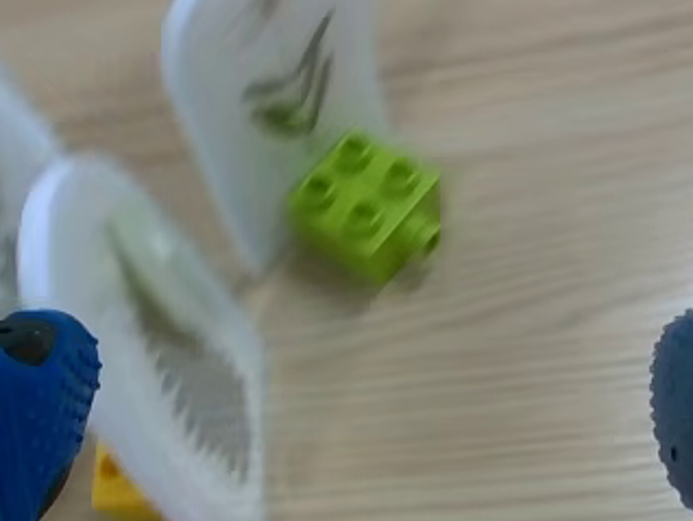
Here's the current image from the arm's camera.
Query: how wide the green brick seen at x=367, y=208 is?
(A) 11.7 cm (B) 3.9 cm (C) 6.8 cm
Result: B
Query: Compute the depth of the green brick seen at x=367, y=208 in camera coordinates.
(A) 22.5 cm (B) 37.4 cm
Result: A
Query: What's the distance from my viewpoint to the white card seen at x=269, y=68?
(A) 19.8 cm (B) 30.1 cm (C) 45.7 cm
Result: A
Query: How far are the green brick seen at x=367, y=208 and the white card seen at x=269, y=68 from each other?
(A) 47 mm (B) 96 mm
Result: A
